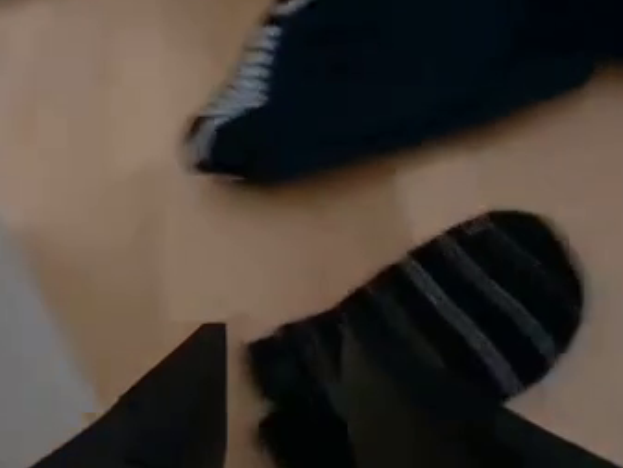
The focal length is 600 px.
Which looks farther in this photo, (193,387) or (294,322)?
(294,322)

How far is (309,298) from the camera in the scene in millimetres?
287

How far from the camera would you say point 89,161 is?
347 mm

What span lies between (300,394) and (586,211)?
0.152 m

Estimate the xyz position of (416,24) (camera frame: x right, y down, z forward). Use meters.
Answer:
(0.052, -0.106, 0.315)

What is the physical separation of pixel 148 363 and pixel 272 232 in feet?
0.296

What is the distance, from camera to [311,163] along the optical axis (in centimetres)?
29.7

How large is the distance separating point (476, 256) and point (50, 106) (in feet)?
0.903

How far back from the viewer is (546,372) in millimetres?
252

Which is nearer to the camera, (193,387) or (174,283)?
(193,387)

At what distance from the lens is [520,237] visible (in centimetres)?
28.1

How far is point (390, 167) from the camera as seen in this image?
31.1 cm

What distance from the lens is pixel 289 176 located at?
300mm

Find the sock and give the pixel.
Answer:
(426,348)

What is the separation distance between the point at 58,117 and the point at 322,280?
207 mm

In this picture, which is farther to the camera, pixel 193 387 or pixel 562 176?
pixel 562 176

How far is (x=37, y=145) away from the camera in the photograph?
0.360 m

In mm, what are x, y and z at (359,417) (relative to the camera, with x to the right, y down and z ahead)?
(7, 29, 96)
